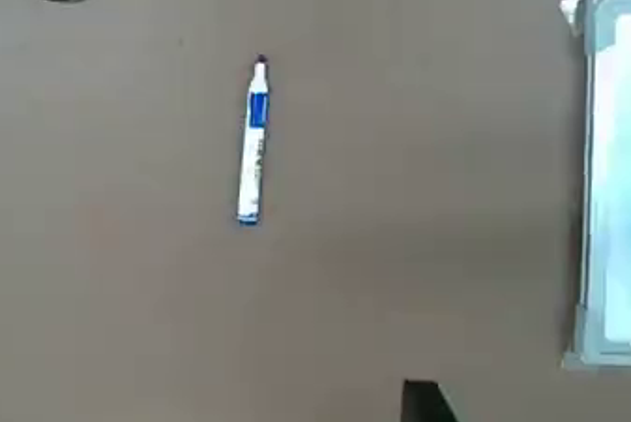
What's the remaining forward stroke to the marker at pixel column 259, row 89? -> About 434 mm
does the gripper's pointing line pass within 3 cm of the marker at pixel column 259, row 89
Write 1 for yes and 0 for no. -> 0
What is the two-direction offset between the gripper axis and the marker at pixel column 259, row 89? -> 23 mm right; 48 mm up
